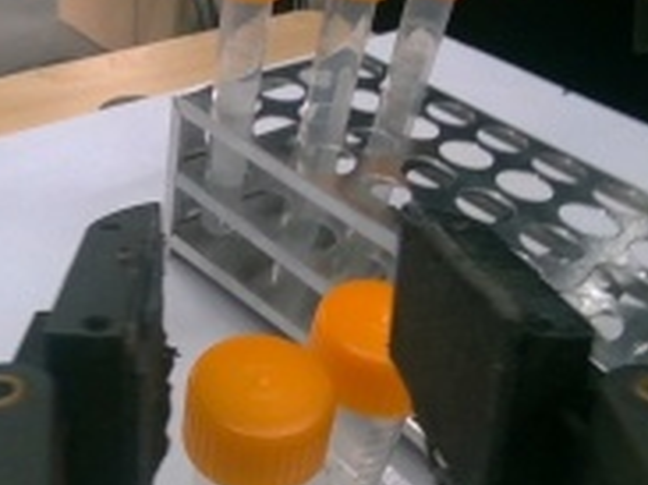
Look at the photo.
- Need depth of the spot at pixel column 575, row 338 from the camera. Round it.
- 7 cm.
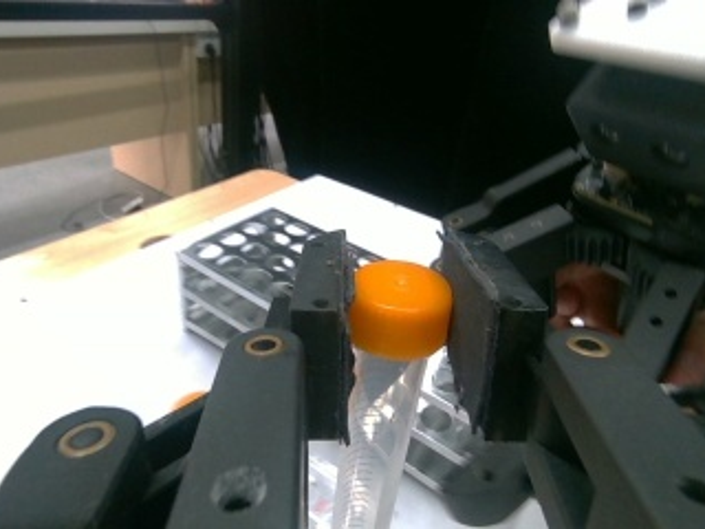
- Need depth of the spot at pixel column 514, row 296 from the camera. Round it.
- 8 cm.
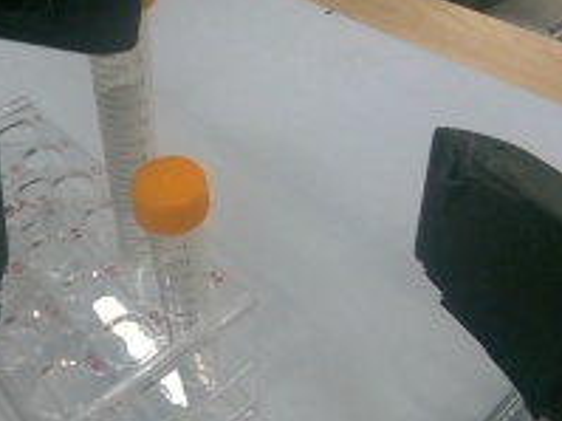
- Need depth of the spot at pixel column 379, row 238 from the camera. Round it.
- 31 cm.
